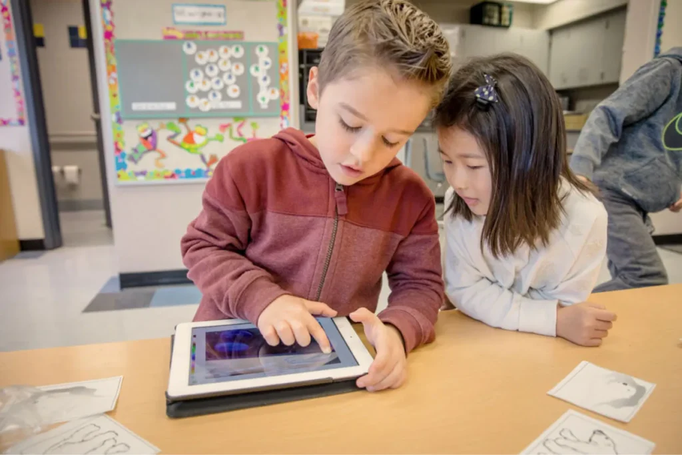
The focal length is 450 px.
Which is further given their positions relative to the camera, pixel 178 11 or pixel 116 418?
pixel 178 11

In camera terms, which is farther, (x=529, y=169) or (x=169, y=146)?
(x=169, y=146)

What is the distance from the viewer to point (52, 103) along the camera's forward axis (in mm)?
4711

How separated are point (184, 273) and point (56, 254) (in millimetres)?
1192

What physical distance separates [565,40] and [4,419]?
571 centimetres

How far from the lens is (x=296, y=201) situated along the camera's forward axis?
2.51ft

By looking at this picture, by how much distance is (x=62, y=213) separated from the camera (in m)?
4.80

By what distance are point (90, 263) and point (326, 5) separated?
8.18ft

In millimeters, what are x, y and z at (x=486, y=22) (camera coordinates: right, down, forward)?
(1565, -2203, 4848)

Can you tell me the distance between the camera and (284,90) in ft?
8.15

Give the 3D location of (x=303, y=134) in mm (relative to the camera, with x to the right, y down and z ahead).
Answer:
(-67, -165, 800)

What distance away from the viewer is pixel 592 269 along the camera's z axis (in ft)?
2.61

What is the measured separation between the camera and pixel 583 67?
463cm

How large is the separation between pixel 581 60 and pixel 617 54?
519mm

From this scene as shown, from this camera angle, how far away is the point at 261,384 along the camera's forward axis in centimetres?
52

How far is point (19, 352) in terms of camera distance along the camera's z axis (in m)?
0.63

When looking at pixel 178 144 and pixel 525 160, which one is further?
pixel 178 144

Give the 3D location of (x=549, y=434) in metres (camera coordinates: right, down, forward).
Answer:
(0.23, 0.22, 0.49)

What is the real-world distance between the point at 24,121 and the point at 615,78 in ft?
15.9

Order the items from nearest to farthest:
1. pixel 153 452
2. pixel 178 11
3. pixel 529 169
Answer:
pixel 153 452
pixel 529 169
pixel 178 11

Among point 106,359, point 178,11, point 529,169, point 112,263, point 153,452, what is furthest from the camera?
point 112,263

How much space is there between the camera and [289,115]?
253 cm

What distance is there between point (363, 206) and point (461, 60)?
32cm
